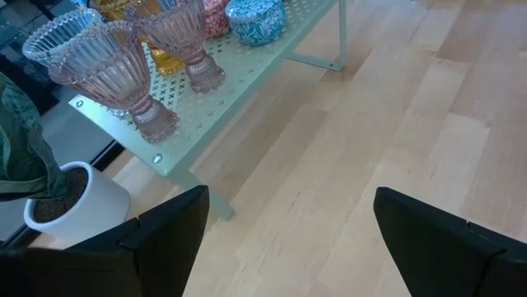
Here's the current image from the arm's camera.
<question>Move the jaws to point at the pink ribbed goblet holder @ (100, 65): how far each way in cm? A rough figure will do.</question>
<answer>13 cm left, 5 cm up</answer>
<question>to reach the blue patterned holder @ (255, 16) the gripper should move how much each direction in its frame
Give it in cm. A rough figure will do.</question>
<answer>2 cm left, 9 cm up, 20 cm forward</answer>
